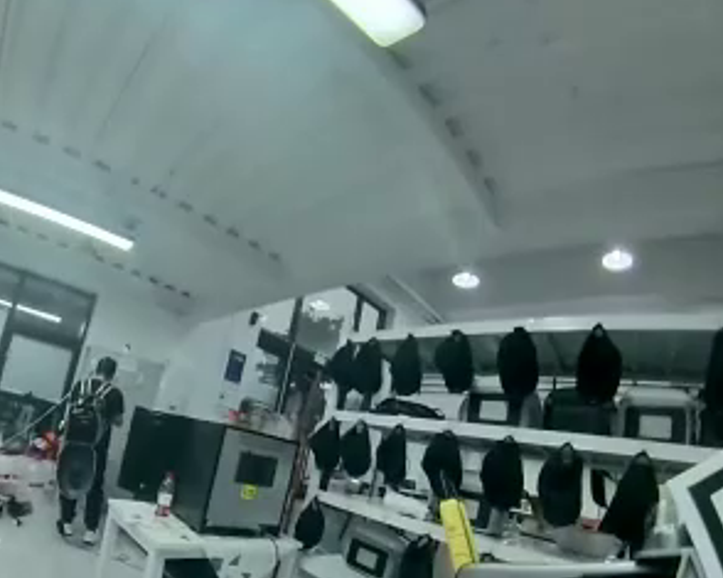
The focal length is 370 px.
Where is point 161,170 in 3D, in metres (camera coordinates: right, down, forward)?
(-1.295, -0.891, 2.391)

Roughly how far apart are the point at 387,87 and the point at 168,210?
6.158 feet

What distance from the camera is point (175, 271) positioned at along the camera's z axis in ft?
12.359

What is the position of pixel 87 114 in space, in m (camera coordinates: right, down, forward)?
(-1.504, -1.185, 1.886)

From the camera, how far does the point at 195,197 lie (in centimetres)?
267.1

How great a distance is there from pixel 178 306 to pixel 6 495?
2976mm

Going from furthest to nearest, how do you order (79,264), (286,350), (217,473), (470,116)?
(286,350) → (79,264) → (470,116) → (217,473)

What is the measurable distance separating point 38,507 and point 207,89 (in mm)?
3546

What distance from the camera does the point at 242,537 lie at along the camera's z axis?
4.059 feet

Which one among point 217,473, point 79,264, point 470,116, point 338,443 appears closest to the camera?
point 217,473

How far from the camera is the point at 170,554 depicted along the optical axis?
36.46 inches

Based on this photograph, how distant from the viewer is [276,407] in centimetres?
552.1

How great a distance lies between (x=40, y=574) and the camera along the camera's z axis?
45.45 inches

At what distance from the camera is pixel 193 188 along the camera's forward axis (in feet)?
8.449

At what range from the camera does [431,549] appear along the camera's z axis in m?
1.179

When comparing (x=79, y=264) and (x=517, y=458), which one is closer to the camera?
(x=517, y=458)

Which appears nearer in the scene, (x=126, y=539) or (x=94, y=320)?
(x=126, y=539)

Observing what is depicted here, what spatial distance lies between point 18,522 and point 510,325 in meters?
3.512

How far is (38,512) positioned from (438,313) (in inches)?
314.64

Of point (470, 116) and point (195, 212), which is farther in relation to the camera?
point (195, 212)

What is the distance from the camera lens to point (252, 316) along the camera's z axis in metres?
5.335

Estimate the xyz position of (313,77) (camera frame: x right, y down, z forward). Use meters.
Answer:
(-0.172, -1.008, 1.791)

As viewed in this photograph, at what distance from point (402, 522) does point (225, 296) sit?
348.2cm
